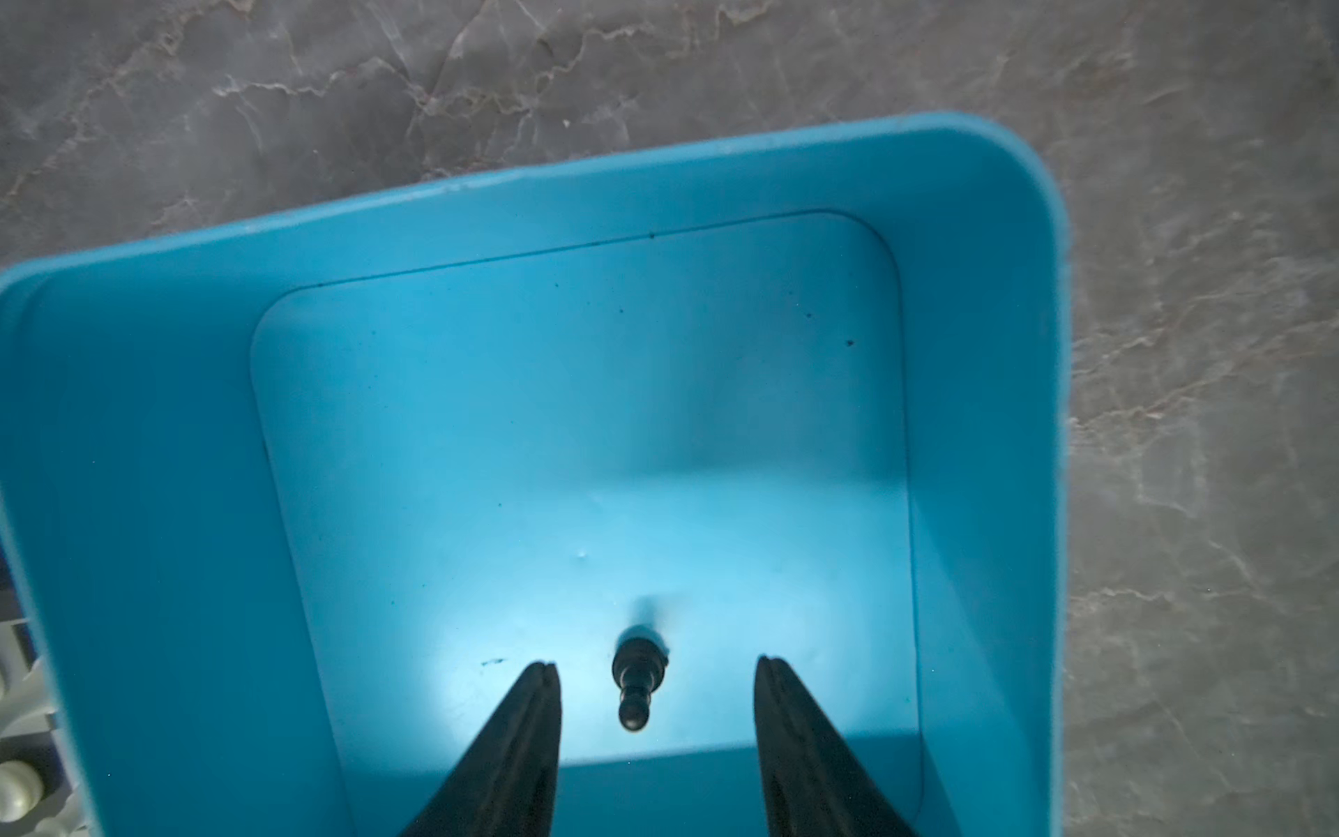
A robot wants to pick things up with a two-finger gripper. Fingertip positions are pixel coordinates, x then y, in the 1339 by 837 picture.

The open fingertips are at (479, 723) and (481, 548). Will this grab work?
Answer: No

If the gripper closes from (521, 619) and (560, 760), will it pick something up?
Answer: No

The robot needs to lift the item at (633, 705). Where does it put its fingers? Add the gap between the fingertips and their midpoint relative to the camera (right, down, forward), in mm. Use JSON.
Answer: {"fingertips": [[589, 711], [683, 631]], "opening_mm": 36, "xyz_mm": [-5, 70, 136]}

